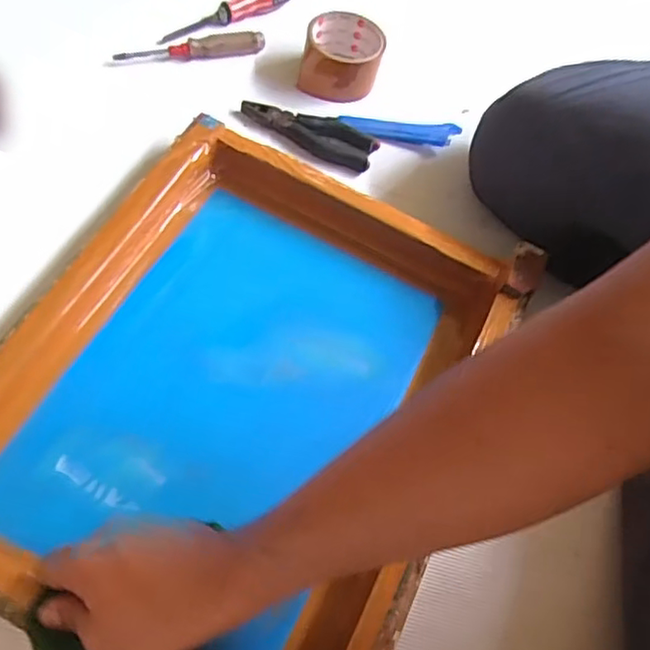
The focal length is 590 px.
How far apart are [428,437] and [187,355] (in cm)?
25.6

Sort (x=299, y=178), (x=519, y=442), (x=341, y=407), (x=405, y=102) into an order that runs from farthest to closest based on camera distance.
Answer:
(x=405, y=102)
(x=299, y=178)
(x=341, y=407)
(x=519, y=442)

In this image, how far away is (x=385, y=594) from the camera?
1.293 ft

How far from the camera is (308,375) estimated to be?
502 mm

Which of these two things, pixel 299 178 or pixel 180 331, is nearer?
pixel 180 331

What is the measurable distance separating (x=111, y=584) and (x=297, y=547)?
0.109 m

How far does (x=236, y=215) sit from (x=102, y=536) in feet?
1.041

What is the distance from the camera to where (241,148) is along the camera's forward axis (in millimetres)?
565

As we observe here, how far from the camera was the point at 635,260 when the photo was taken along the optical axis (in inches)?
11.58

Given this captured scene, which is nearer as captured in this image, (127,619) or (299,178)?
(127,619)

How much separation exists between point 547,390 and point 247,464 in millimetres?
247

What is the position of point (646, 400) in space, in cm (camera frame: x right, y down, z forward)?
(14.4, 3.5, 28.1)

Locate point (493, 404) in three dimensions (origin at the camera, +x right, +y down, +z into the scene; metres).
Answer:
(0.080, 0.039, 0.291)

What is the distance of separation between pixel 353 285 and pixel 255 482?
0.200 m

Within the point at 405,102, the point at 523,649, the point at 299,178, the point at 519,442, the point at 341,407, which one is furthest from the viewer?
the point at 405,102

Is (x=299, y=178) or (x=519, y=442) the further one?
(x=299, y=178)

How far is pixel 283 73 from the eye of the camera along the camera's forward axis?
2.255 feet

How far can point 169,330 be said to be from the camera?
0.495 metres

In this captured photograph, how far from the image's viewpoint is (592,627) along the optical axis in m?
0.413

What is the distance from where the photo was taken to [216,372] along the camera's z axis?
48.8 centimetres

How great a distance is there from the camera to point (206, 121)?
57.1cm

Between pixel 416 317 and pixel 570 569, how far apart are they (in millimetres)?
232

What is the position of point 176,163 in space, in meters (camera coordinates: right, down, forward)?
(-0.132, -0.142, 0.530)
